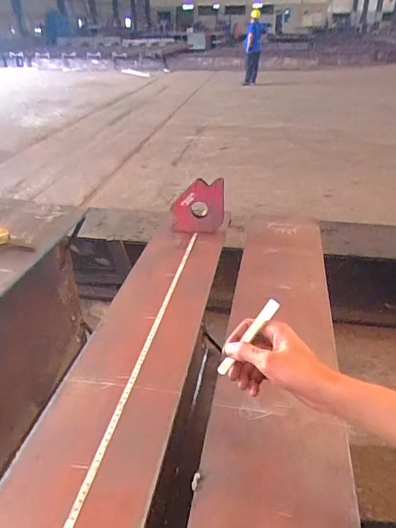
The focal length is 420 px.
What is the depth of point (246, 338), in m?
0.494
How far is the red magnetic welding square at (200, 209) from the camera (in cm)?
107.0
